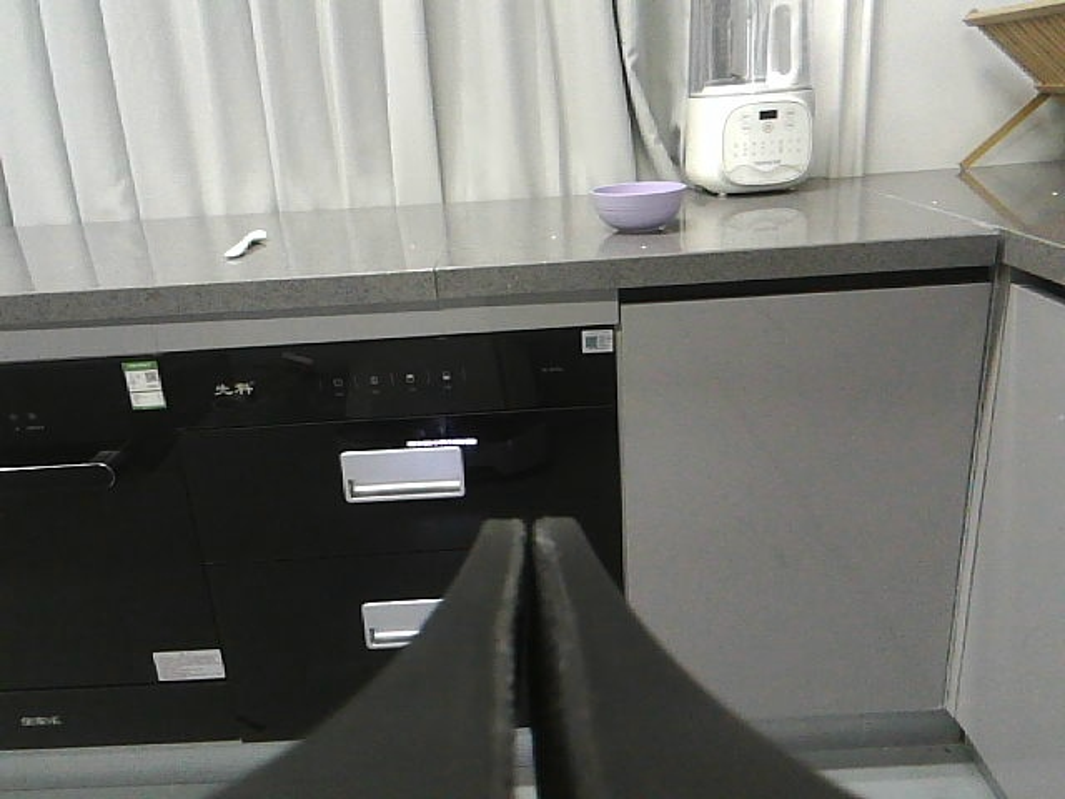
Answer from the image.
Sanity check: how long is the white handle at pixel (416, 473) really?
About 166 mm.
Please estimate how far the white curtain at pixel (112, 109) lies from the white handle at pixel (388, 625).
About 1118 mm.
